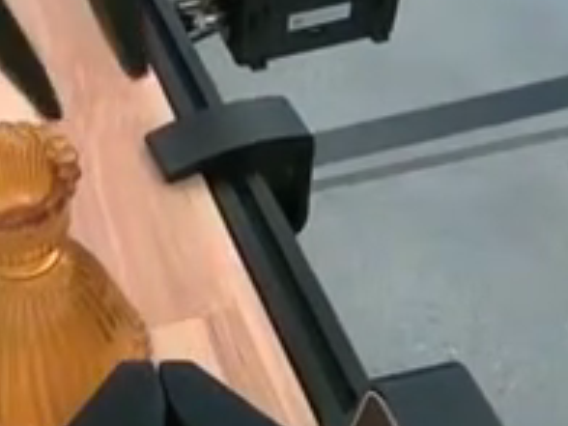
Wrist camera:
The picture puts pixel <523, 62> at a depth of 1.88 m.
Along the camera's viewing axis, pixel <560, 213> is 1.62 m out.
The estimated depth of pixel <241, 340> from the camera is 0.33 m.
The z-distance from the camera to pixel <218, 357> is 0.33 m.
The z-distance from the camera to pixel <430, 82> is 1.83 m.
